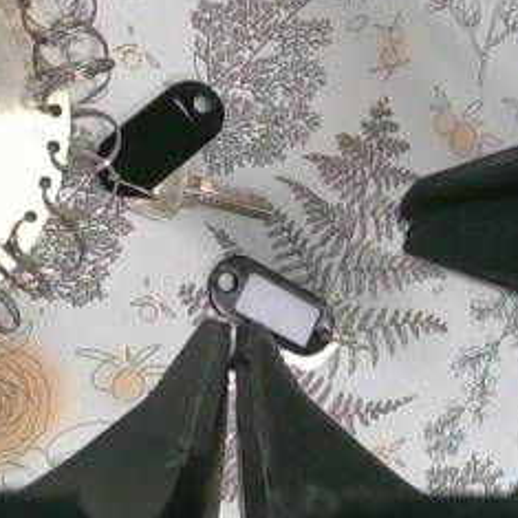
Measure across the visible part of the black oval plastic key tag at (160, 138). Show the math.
True size ≈ 2.1 cm
Endpoints: (140, 113), (182, 164)
Size in the image = sqrt((182 - 140)^2 + (164 - 113)^2) = 66 px
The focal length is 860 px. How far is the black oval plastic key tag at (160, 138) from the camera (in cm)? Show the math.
Depth = focal length * true size / size in the image = 860 * 2.1 / 66 = 27.4 cm
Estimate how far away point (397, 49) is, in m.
0.32
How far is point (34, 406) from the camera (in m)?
0.27
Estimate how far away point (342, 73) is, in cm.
30.8
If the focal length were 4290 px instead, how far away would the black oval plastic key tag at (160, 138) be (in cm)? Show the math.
Depth = focal length * true size / size in the image = 4290 * 2.1 / 66 = 136.5 cm
